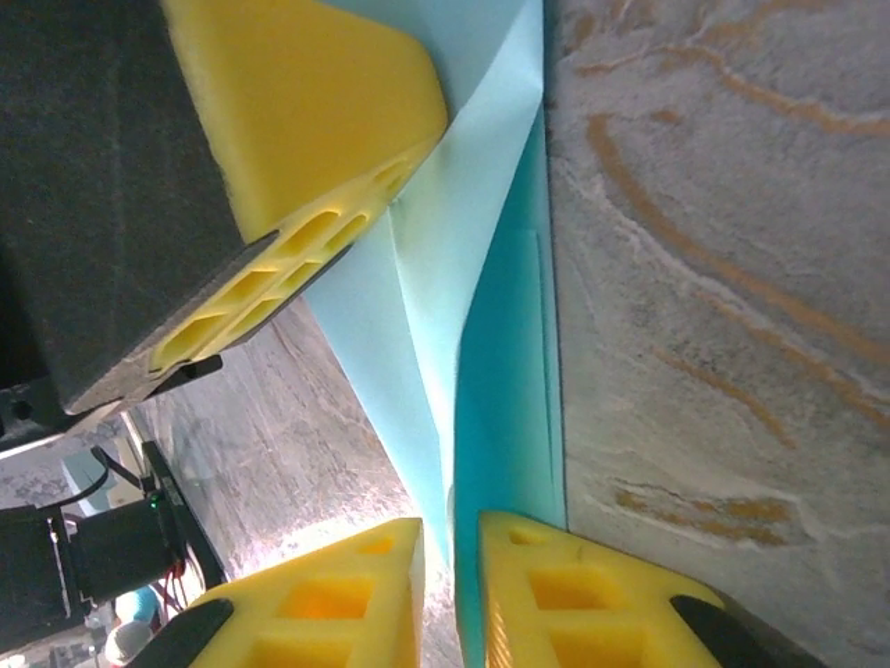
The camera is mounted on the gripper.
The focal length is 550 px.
Depth estimate for the paper at 434,313, please. Answer in centimeters.
9.7
How much lateral travel brings the tool tip in line with the paper at 434,313? Answer in centimeters. Use signs: + is right.
-0.3
